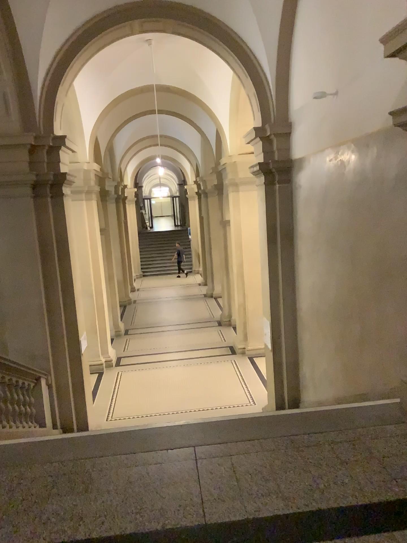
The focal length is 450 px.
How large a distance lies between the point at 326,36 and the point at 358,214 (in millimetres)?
1758

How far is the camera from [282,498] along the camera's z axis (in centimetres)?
225

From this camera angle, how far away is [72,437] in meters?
2.96

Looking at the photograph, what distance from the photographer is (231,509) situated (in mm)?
2197

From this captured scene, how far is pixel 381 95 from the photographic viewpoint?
364cm

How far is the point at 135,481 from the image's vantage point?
2.46 m

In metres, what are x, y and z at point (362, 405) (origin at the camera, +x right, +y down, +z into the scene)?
(1.11, 0.95, 3.17)

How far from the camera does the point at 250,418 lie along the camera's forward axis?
10.0 ft

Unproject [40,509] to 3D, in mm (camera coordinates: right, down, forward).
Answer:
(-833, 1213, 2293)

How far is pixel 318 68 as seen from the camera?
452cm

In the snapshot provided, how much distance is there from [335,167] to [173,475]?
3403mm

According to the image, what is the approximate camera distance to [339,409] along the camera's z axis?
3.09 m

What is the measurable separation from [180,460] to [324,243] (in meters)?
3.10

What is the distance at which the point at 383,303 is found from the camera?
3.98m

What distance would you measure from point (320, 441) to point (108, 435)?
1.36m

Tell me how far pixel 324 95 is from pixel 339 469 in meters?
3.50

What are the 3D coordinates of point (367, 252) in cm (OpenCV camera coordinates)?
(148, -16, 411)
